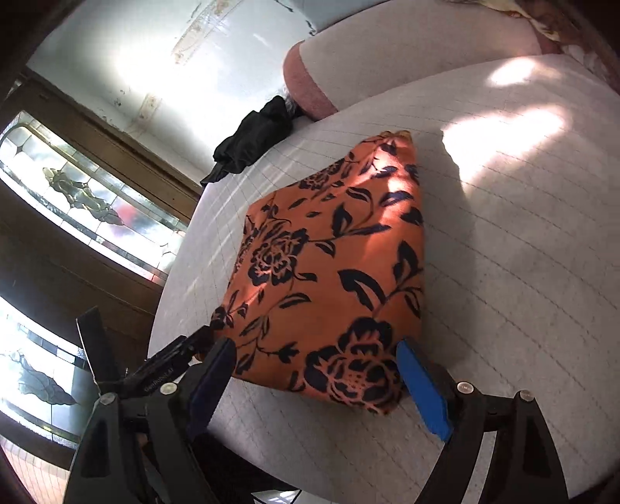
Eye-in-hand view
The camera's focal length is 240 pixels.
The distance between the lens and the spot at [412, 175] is 8.0 inches.
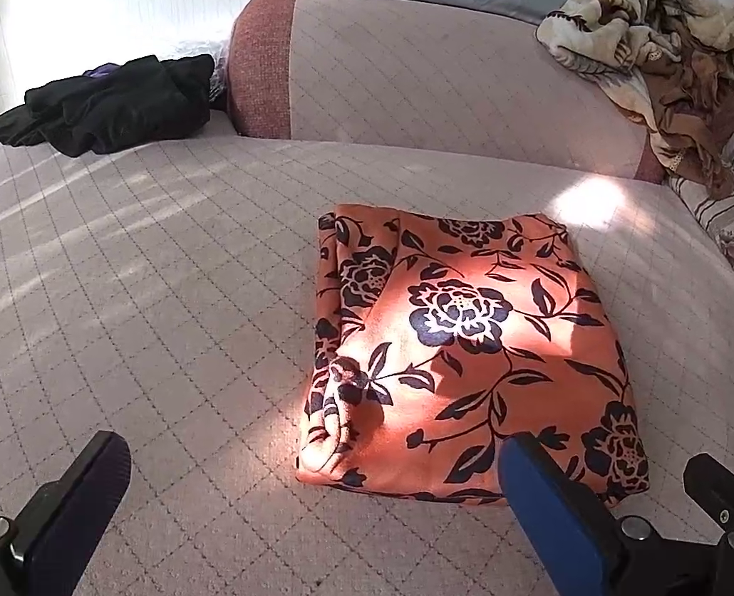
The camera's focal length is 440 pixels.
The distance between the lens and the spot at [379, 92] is 23.8 inches.
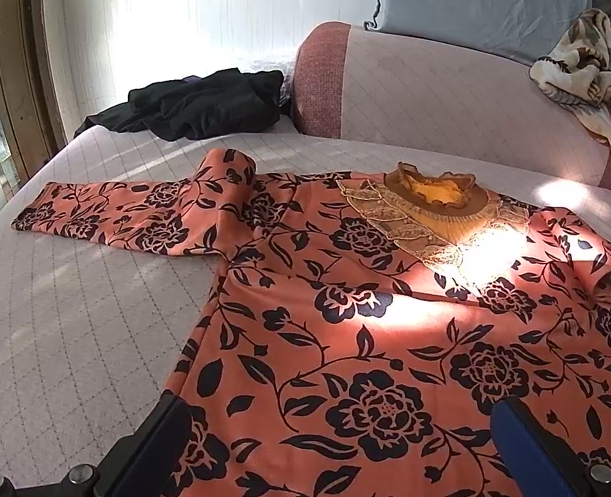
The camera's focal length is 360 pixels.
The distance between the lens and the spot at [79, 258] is 14.9 inches.
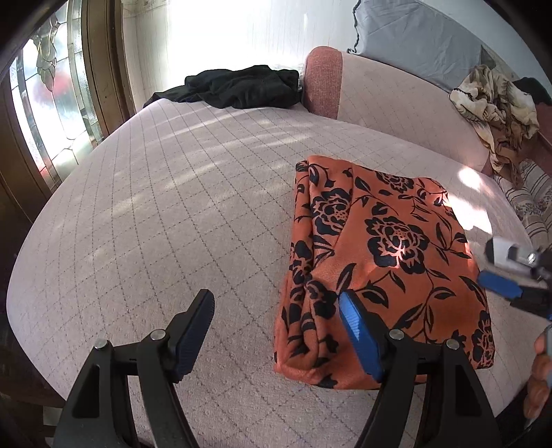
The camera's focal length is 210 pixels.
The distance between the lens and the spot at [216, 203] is 10.1 inches.
